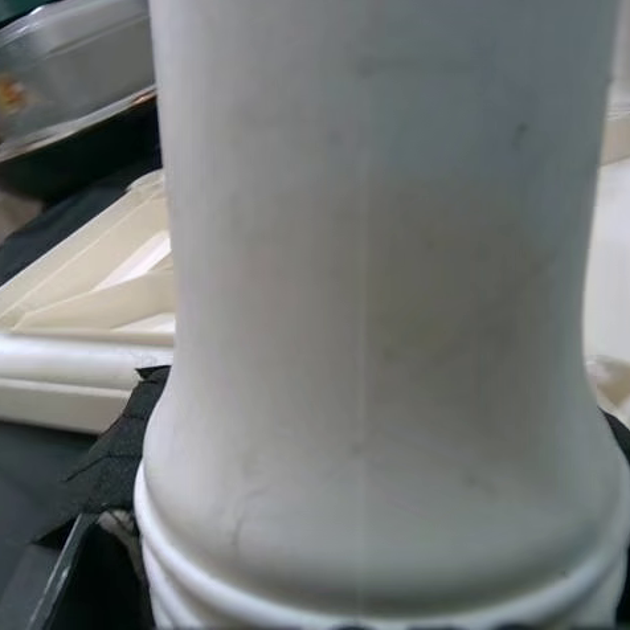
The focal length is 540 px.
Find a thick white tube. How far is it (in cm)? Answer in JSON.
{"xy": [381, 450], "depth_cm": 5.9}
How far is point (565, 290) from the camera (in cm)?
6.1
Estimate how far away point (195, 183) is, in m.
0.061
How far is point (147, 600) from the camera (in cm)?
6.4
